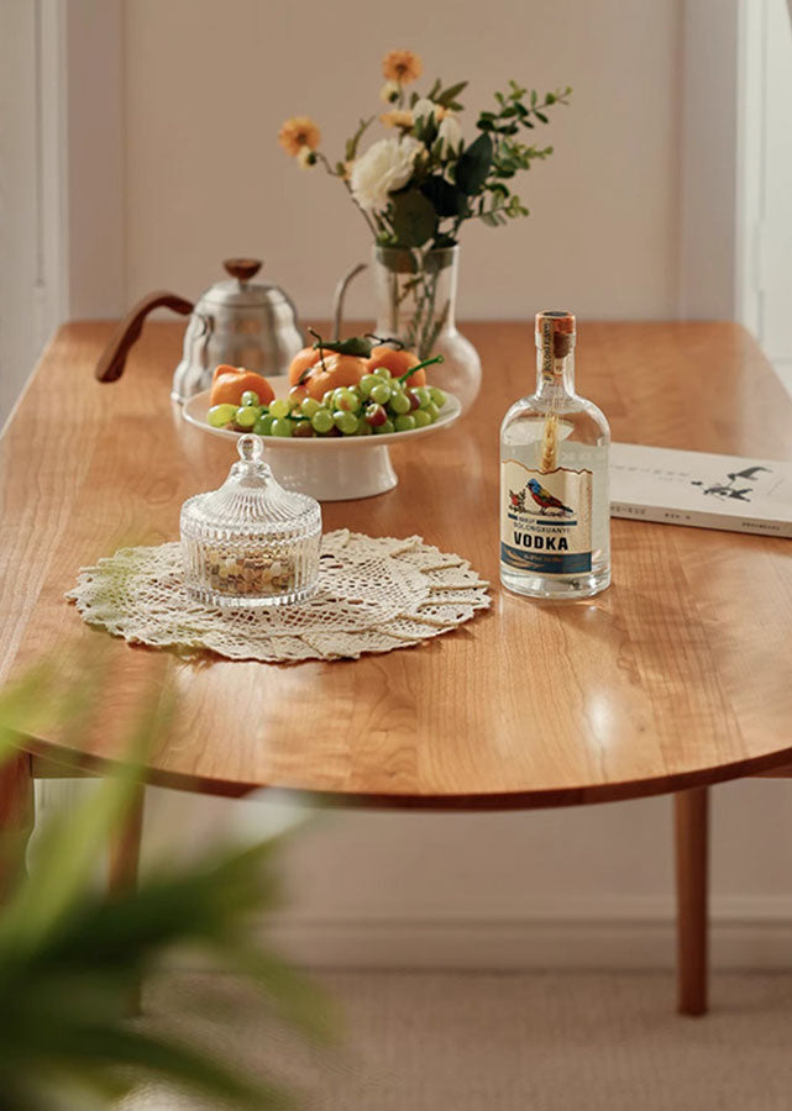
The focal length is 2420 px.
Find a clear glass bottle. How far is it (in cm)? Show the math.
Position in the image: (555, 478)
Edge pixels: (555, 310), (555, 596)
Span in pixels = 596 - 310 = 286 px
Real span: about 22.7 cm
Distance from the camera = focal length * real span / span in pixels = 2420 * 22.7 / 286 = 192.1 cm
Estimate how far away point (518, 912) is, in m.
2.974
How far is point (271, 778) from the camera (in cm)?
164.1
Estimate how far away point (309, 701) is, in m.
1.751
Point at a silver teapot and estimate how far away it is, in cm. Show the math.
Position in the image: (216, 330)
Edge pixels: (100, 357), (295, 315)
Span in pixels = sqrt((295 - 100)^2 + (357 - 315)^2) = 199 px
Real span: about 20.4 cm
Distance from the camera = focal length * real span / span in pixels = 2420 * 20.4 / 199 = 248.1 cm
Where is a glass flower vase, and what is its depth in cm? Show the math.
Position in the image: (426, 314)
Edge pixels: (394, 247), (470, 406)
Span in pixels = sqrt((470 - 394)^2 + (406 - 247)^2) = 176 px
Real span: about 17.7 cm
Distance from the camera = focal length * real span / span in pixels = 2420 * 17.7 / 176 = 243.4 cm
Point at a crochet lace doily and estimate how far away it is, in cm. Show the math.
Position in the image: (308, 630)
Edge pixels: (78, 607), (486, 596)
Span in pixels = sqrt((486 - 78)^2 + (607 - 596)^2) = 408 px
Real span: about 31.9 cm
Distance from the camera = focal length * real span / span in pixels = 2420 * 31.9 / 408 = 189.2 cm
